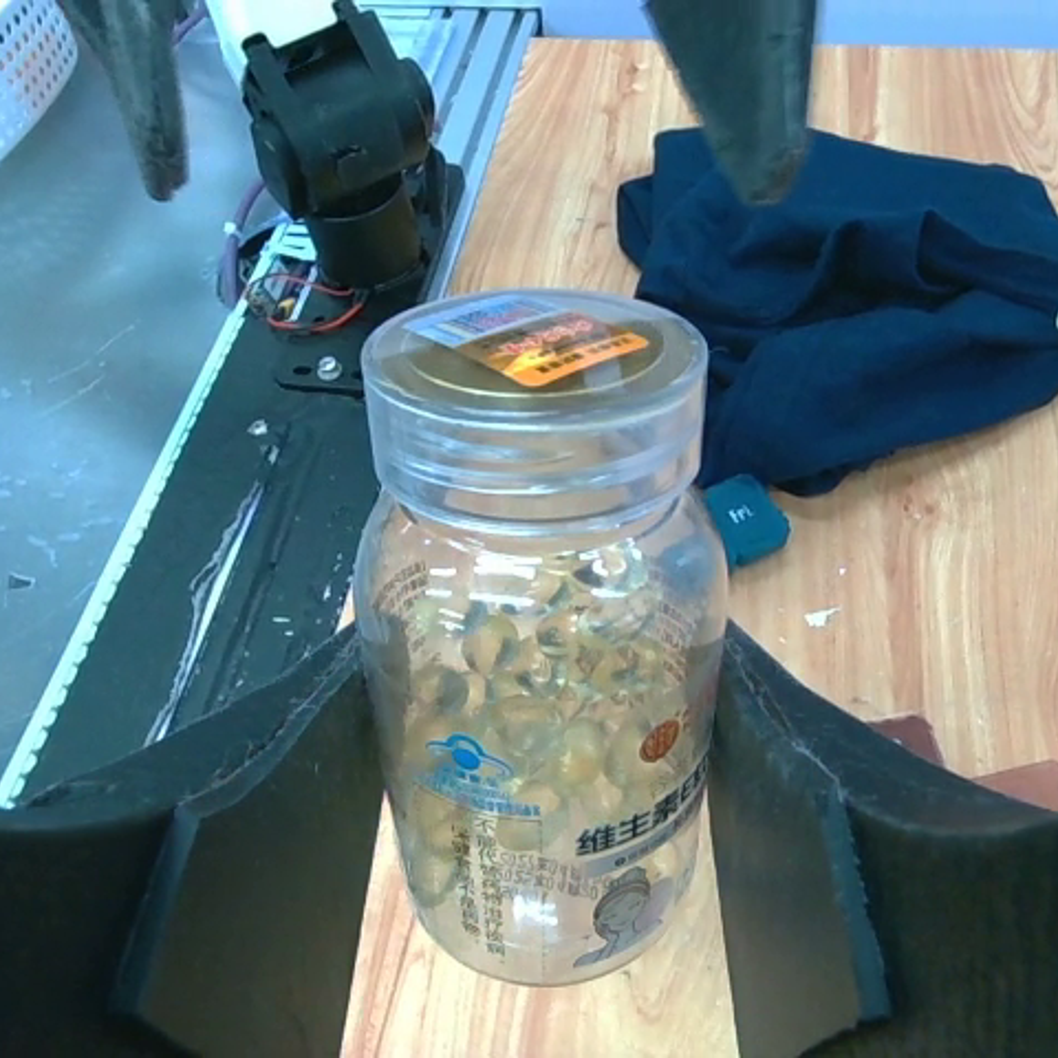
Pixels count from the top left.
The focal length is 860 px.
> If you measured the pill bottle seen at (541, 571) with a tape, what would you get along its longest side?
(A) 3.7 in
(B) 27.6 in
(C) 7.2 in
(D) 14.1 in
(A) 3.7 in
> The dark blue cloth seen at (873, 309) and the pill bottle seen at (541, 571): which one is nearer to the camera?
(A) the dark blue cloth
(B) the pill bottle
(B) the pill bottle
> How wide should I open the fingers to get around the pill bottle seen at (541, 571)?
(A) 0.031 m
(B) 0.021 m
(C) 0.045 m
(C) 0.045 m
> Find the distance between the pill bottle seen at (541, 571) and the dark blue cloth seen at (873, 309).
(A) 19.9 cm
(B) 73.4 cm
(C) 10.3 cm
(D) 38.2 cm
(D) 38.2 cm
